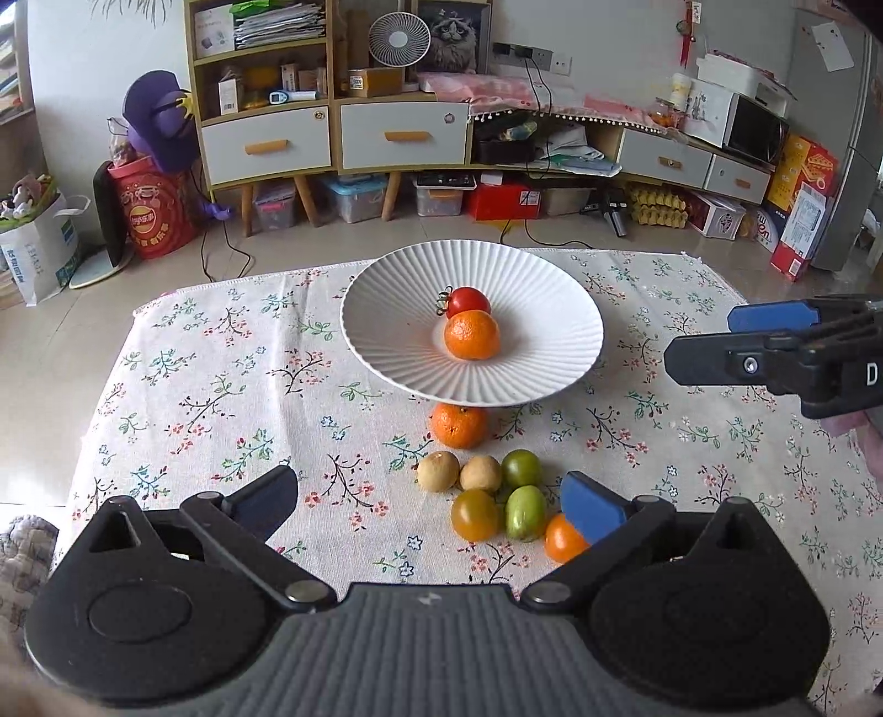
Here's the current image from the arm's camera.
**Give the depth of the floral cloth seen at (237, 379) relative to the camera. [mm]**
Maybe 316 mm.

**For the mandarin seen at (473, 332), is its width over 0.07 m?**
no

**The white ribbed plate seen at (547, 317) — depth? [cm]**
Roughly 34.6 cm.

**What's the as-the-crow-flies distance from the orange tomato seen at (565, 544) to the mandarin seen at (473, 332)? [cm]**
Estimated: 16.4 cm.

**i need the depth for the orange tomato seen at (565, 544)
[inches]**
It's 8.3 in away.

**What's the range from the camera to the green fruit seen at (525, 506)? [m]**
The green fruit seen at (525, 506) sits about 0.227 m away.

